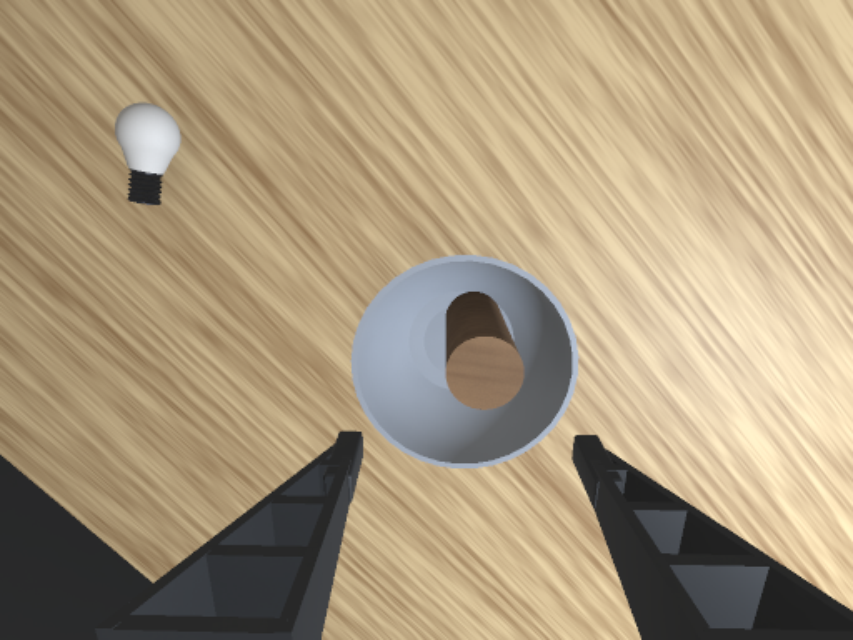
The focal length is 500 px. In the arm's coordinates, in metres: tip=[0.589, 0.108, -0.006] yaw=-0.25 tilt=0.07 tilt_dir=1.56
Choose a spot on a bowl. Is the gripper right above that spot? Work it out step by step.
Bowl: pixel (415, 364)
Going straight down, the gripper lands at: (461, 372)
Gap right in the picture ~ -0.024 m
Gap up in the picture ~ -0.030 m
Picture right, in the arm's axes = (cos(yaw), sin(yaw)) = (cos(-0.25), sin(-0.25)) = (0.969, -0.247)
Picture up, in the arm's axes = (-sin(yaw), cos(yaw)) = (0.247, 0.969)
Move = gap right * picture right + gap up * picture up = -0.024 * (0.969, -0.247) + (-0.030) * (0.247, 0.969) = (-0.031, -0.023) m
Target = tip + move = (0.589, 0.108) + (-0.031, -0.023) = (0.558, 0.085) m
Length of the move = sqrt((-0.031)**2 + (-0.023)**2) = 0.039 m
Lined up (within 0.02 m)? 0.039 >= 0.02, so no
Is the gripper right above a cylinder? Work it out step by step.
Cylinder: pixel (480, 354)
Going straight down, the gripper lands at: (461, 372)
Gap right in the picture ~ 0.008 m
Gap up in the picture ~ 0.008 m
Picture right, in the arm's axes = (cos(yaw), sin(yaw)) = (cos(-0.25), sin(-0.25)) = (0.969, -0.247)
Picture up, in the arm's axes = (-sin(yaw), cos(yaw)) = (0.247, 0.969)
Move = gap right * picture right + gap up * picture up = 0.008 * (0.969, -0.247) + 0.008 * (0.247, 0.969) = (0.010, 0.006) m
Target = tip + move = (0.589, 0.108) + (0.010, 0.006) = (0.599, 0.114) m
Length of the move = sqrt(0.010**2 + 0.006**2) = 0.012 m
Lined up (within 0.02 m)? 0.012 < 0.02, so yes
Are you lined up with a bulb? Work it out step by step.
Bulb: pixel (147, 149)
Going straight down, the gripper lands at: (461, 372)
Gap right in the picture ~ -0.160 m
Gap up in the picture ~ 0.092 m
Picture right, in the arm's axes = (cos(yaw), sin(yaw)) = (cos(-0.25), sin(-0.25)) = (0.969, -0.247)
Picture up, in the arm's axes = (-sin(yaw), cos(yaw)) = (0.247, 0.969)
Move = gap right * picture right + gap up * picture up = -0.160 * (0.969, -0.247) + 0.092 * (0.247, 0.969) = (-0.132, 0.129) m
Target = tip + move = (0.589, 0.108) + (-0.132, 0.129) = (0.457, 0.237) m
Length of the move = sqrt((-0.132)**2 + 0.129**2) = 0.185 m
Lined up (within 0.02 m)? 0.185 >= 0.02, so no
